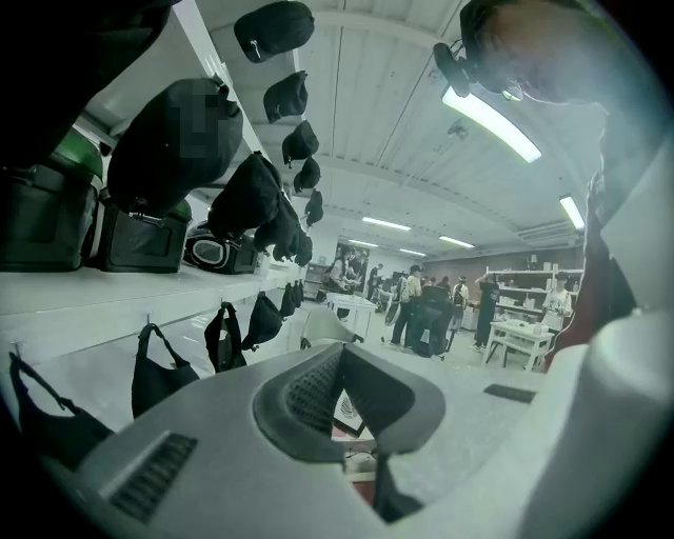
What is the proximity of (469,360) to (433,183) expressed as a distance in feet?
9.946

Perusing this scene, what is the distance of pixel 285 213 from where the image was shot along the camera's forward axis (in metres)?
0.565

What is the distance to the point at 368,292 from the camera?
14.309 feet

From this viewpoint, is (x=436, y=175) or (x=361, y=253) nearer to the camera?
(x=436, y=175)

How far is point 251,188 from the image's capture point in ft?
1.005

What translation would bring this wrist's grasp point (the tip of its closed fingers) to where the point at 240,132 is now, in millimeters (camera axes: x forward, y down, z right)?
(65, -258, -158)

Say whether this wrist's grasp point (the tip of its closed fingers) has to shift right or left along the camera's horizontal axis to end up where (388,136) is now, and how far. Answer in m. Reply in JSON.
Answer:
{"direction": "right", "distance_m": 0.594}

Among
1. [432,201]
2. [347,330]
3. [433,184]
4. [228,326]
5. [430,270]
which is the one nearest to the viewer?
[228,326]

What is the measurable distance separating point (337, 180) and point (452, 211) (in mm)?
2474

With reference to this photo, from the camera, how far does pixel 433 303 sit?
64.06 inches

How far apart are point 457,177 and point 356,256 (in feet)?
9.428

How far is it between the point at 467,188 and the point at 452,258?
2447 mm

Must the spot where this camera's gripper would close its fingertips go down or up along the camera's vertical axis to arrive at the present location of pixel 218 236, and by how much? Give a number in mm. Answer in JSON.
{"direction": "up", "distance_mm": 127}

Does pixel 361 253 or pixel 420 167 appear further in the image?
pixel 361 253

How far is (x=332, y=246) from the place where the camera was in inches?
175.93

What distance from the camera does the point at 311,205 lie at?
129.0 centimetres

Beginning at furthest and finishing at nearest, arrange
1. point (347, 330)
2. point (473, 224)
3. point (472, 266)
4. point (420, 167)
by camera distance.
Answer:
point (472, 266) → point (473, 224) → point (420, 167) → point (347, 330)

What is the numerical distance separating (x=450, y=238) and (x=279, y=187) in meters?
4.503

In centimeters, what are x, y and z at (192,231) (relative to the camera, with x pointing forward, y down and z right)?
(57.1, -16.2, -67.9)

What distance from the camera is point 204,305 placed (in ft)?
0.947

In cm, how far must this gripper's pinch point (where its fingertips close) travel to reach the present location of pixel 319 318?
127.2

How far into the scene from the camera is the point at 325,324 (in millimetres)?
1333

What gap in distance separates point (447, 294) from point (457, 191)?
198.1 centimetres

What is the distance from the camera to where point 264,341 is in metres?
0.568

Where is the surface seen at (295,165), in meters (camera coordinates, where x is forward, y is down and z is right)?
(0.879, -0.628, -0.275)

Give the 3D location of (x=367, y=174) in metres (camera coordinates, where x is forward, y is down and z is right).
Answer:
(2.253, -1.432, 0.427)

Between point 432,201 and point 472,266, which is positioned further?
point 472,266
